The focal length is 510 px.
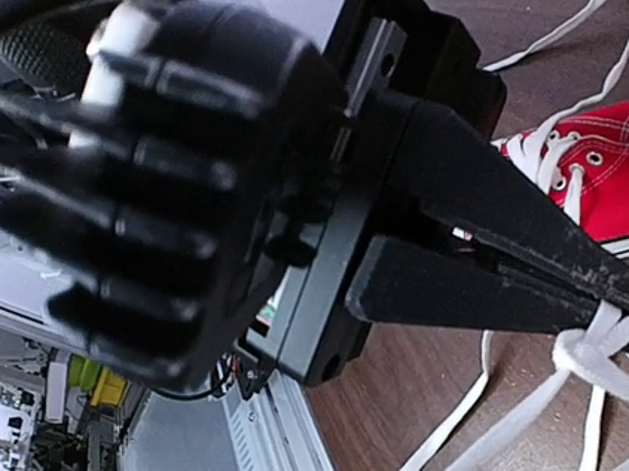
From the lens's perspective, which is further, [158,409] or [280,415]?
[158,409]

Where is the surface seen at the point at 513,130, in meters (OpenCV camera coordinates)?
(0.151, -0.083, 0.362)

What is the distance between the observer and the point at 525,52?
37.4 centimetres

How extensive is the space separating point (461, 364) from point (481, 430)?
1.97 inches

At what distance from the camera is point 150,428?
80.7 cm

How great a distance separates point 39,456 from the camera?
286.6 cm

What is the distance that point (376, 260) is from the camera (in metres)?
0.104

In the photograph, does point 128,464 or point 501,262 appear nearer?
point 501,262

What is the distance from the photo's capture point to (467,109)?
0.461 feet

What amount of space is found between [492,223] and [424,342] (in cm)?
27.4

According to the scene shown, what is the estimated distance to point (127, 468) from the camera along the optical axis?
33.97 inches

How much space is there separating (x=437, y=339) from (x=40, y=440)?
11.486 ft

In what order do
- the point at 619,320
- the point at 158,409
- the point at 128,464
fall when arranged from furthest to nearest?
the point at 128,464 → the point at 158,409 → the point at 619,320

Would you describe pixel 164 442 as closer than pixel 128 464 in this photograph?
Yes

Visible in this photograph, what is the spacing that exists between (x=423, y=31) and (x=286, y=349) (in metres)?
0.086

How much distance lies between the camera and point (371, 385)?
38.6cm

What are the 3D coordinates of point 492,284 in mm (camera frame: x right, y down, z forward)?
(37, 10, 100)

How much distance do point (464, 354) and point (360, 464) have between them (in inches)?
4.85

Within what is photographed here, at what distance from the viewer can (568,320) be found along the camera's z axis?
0.320ft

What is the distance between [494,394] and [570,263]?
21.8 centimetres

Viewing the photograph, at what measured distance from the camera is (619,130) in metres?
0.217

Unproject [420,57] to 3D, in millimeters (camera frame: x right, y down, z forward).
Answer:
(26, -46, 121)

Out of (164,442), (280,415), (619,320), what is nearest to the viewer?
(619,320)
